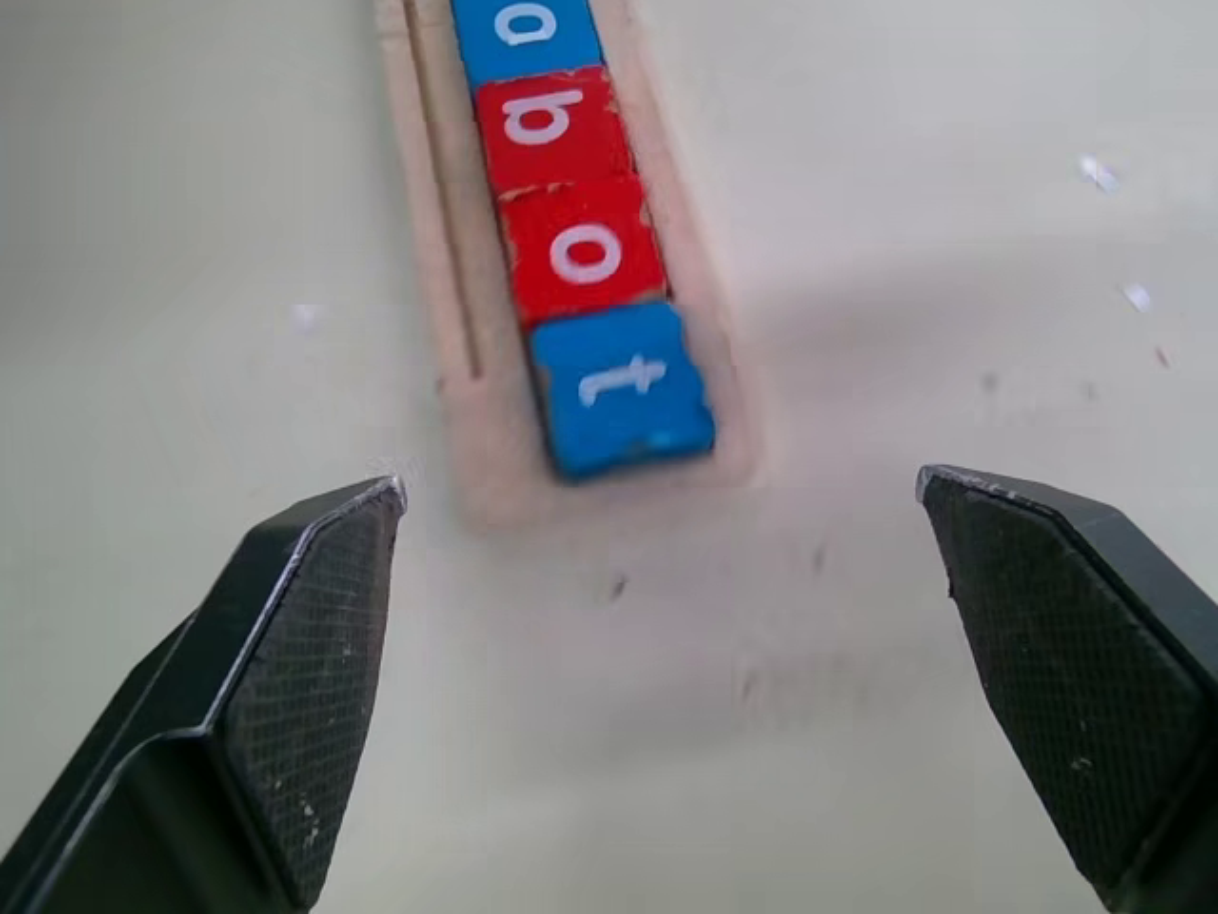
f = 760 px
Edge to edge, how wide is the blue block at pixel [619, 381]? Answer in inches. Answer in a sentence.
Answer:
The width of the blue block at pixel [619, 381] is 1.2 in.
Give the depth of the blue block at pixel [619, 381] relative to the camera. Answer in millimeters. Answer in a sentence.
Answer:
Relative to the camera, the blue block at pixel [619, 381] sits at a depth of 151 mm.
